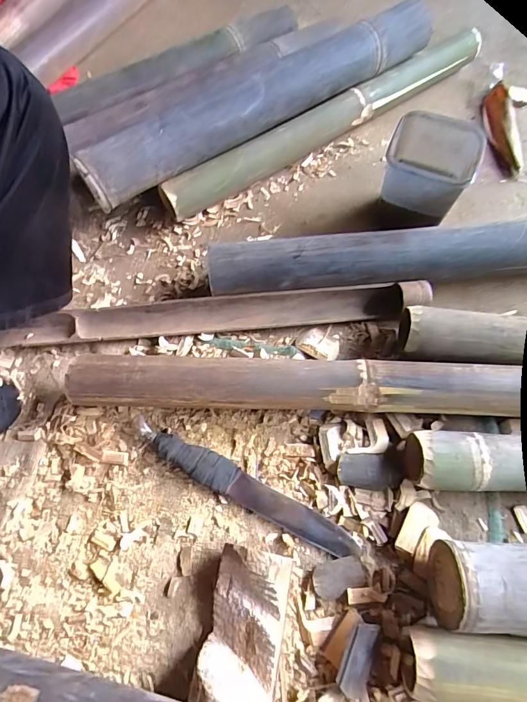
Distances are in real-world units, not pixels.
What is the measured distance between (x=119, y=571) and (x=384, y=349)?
0.397 m

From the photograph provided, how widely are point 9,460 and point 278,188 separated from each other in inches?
20.67

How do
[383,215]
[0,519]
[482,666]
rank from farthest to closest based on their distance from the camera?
[383,215] → [0,519] → [482,666]

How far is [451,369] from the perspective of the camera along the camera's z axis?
44.5 centimetres

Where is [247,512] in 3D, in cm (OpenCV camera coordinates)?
(-1.8, 18.0, 45.2)

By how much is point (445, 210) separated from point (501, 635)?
0.465m

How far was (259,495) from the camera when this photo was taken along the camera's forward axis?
1.479ft

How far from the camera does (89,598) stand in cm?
42.0

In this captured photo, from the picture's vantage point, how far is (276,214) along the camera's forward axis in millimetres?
612

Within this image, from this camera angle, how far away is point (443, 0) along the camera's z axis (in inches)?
29.21

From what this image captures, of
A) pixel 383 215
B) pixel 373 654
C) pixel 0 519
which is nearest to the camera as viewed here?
pixel 373 654

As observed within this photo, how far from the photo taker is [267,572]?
1.248 feet

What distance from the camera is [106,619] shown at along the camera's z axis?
41.3 centimetres

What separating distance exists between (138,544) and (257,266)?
34.8 centimetres

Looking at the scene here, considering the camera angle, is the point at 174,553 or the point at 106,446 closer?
the point at 174,553

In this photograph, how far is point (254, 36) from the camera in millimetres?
646

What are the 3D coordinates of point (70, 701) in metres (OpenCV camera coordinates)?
(-0.149, 0.270, 0.313)

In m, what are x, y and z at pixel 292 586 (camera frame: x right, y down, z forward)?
(0.030, 0.244, 0.421)

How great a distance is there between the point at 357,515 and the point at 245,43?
2.386 ft

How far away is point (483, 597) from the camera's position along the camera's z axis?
1.115 ft

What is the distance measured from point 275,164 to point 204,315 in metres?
0.268

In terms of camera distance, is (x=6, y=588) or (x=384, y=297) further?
(x=384, y=297)

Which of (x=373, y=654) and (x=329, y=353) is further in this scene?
(x=329, y=353)
